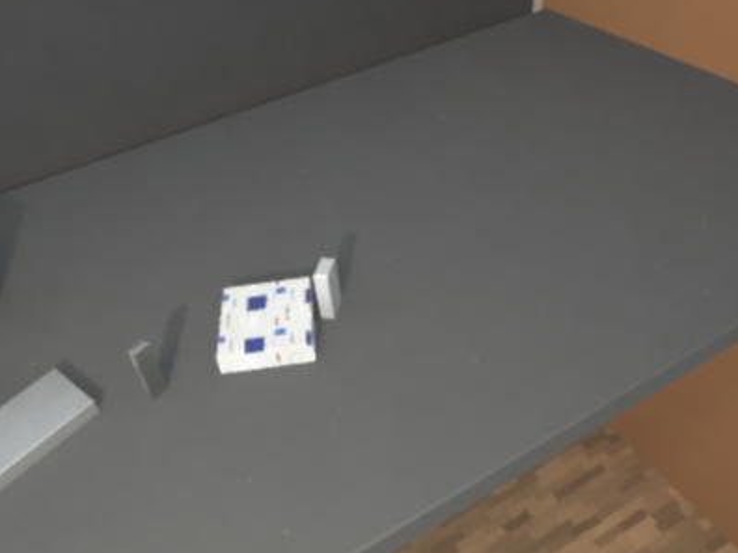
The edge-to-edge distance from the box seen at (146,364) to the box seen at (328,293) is 0.157 metres.
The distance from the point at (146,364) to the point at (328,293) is 0.174 metres.
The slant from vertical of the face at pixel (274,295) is 90 deg.
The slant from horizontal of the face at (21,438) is 0 deg.
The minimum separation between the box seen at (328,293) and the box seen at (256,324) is 0.008 metres.
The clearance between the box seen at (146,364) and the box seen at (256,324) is 0.050 metres.
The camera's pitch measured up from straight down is 49 deg.
